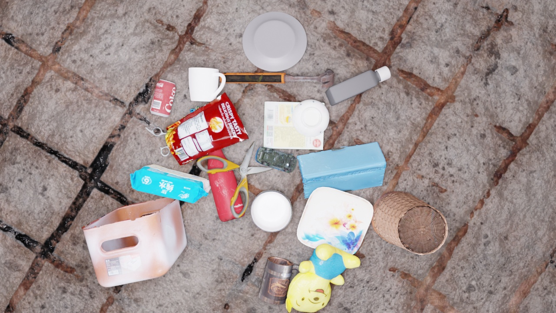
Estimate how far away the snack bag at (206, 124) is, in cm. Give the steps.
Endpoints: (169, 149), (238, 114)
Real span: about 20.6 cm
Apparent span = sqrt((238 - 169)^2 + (149 - 114)^2) = 77 px
Focal length: about 400 px
Distance = focal length * real span / apparent span = 400 * 20.6 / 77 = 107.0 cm
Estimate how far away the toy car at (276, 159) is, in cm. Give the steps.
Endpoints: (256, 153), (296, 165)
Real span: about 11.7 cm
Apparent span = sqrt((296 - 256)^2 + (165 - 153)^2) = 42 px
Distance = focal length * real span / apparent span = 400 * 11.7 / 42 = 111.4 cm
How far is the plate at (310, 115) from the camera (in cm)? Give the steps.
Endpoints: (291, 117), (329, 117)
Real span: about 10.4 cm
Apparent span = 329 - 291 = 38 px
Distance = focal length * real span / apparent span = 400 * 10.4 / 38 = 109.5 cm
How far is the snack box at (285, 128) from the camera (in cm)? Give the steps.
Endpoints: (263, 129), (324, 129)
Real span: about 17.2 cm
Apparent span = 324 - 263 = 61 px
Distance = focal length * real span / apparent span = 400 * 17.2 / 61 = 112.8 cm
